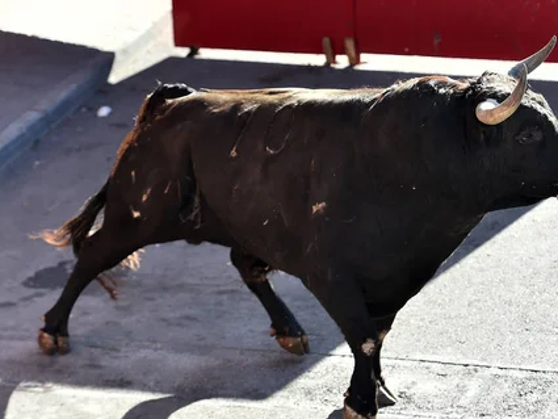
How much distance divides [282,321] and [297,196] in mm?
1029

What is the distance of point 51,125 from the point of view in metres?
9.55

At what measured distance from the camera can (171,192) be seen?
620 cm

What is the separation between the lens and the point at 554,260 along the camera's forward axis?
24.5 feet

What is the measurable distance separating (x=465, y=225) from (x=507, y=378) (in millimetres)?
1184

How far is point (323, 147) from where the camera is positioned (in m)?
5.55

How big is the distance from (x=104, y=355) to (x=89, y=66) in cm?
414

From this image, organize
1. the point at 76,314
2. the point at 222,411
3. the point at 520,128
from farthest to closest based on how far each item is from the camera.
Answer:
the point at 76,314 > the point at 222,411 > the point at 520,128

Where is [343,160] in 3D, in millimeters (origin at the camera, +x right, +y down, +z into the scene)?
(269, -203, 5457)

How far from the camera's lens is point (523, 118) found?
16.4 feet

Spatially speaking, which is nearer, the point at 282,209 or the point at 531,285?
the point at 282,209

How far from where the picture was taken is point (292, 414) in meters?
5.98

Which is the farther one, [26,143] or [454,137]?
[26,143]

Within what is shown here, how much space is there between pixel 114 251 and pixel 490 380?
1936 mm

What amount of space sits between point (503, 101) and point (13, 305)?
339cm

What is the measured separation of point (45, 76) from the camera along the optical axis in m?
10.1

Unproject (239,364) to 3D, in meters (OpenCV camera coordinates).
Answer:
(-0.19, 0.77, 6.49)

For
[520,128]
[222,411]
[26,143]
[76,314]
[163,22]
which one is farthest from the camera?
[163,22]

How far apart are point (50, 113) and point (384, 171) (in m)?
4.69

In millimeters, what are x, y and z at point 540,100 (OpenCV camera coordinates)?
(1035, -432, 5148)

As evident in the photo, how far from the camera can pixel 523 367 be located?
6.31 m

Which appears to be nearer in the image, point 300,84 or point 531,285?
point 531,285

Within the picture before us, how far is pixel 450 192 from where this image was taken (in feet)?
17.1
